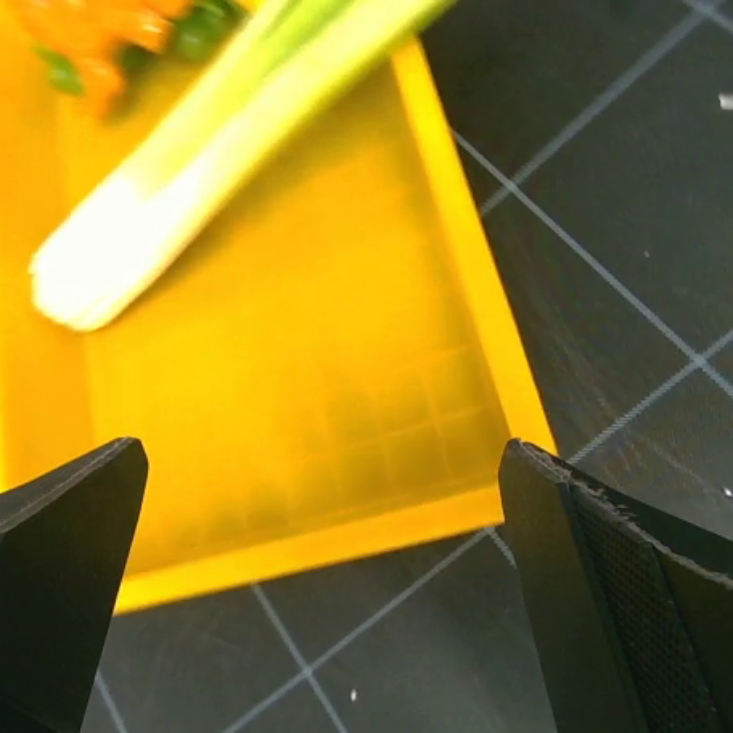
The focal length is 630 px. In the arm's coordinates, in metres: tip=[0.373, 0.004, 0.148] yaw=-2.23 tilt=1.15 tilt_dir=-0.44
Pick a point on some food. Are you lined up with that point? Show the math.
Food: pixel (298, 55)
Spot straight below the gripper: (458, 492)
Gap right in the image ≈ -0.040 m
Gap up in the image ≈ 0.173 m
Image right, in the arm's axes = (cos(yaw), sin(yaw)) = (cos(-2.23), sin(-2.23)) = (-0.612, -0.790)
Image up, in the arm's axes = (-sin(yaw), cos(yaw)) = (0.790, -0.612)
Move = gap right × image right + gap up × image up = -0.040 × (-0.612, -0.790) + 0.173 × (0.790, -0.612) = (0.161, -0.074) m
Target = tip + move = (0.373, 0.004) + (0.161, -0.074) = (0.534, -0.070) m
Length of the move = √(0.161² + (-0.074)²) = 0.177 m
Lined up (within 0.02 m)? 0.177 ≥ 0.02, so no
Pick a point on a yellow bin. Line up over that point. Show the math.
Yellow bin: pixel (322, 384)
Spot straight below the gripper: (458, 492)
Gap right in the image ≈ -0.063 m
Gap up in the image ≈ 0.051 m
Image right, in the arm's axes = (cos(yaw), sin(yaw)) = (cos(-2.23), sin(-2.23)) = (-0.612, -0.790)
Image up, in the arm's axes = (-sin(yaw), cos(yaw)) = (0.790, -0.612)
Move = gap right × image right + gap up × image up = -0.063 × (-0.612, -0.790) + 0.051 × (0.790, -0.612) = (0.079, 0.019) m
Target = tip + move = (0.373, 0.004) + (0.079, 0.019) = (0.452, 0.023) m
Length of the move = √(0.079² + 0.019²) = 0.081 m
Lined up already (within 0.02 m)? 0.081 ≥ 0.02, so no
